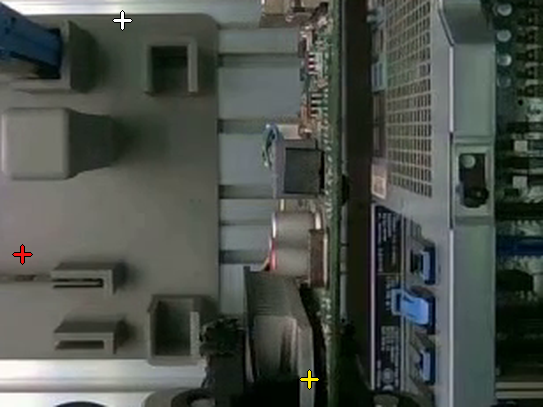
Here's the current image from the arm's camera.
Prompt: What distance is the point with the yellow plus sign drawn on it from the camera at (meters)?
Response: 0.123

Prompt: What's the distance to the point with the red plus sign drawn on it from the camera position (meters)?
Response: 0.415

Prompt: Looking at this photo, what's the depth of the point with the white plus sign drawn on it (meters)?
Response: 0.404

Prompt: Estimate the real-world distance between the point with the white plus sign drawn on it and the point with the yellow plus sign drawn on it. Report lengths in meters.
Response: 0.327

